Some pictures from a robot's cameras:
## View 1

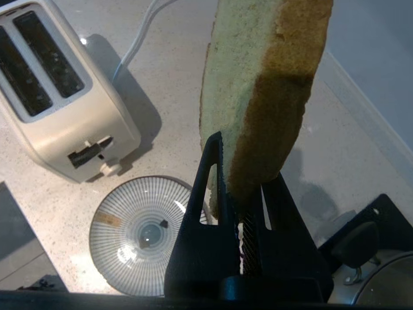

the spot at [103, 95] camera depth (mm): 325
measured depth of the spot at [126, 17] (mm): 555
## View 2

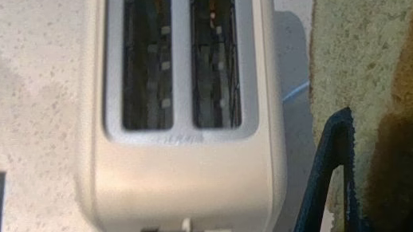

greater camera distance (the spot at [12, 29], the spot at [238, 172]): spot at [12, 29]
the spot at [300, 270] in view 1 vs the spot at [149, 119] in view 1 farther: spot at [149, 119] in view 1
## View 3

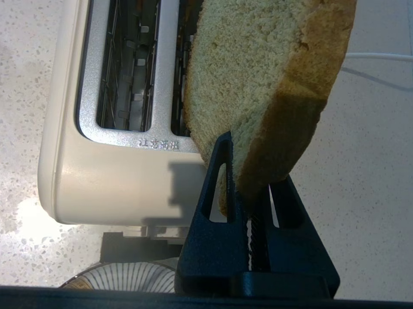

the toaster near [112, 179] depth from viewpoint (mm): 135
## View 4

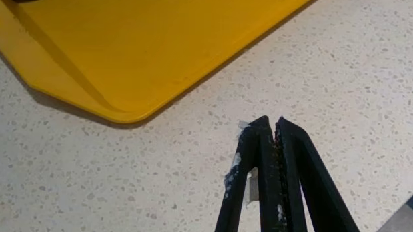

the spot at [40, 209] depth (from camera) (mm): 306
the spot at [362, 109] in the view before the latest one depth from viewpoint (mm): 418
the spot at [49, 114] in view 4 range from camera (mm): 347
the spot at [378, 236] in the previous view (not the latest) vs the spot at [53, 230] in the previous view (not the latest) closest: spot at [53, 230] in the previous view (not the latest)
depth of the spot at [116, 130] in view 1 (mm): 355
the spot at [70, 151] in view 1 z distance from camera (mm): 330
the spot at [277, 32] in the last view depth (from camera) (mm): 382
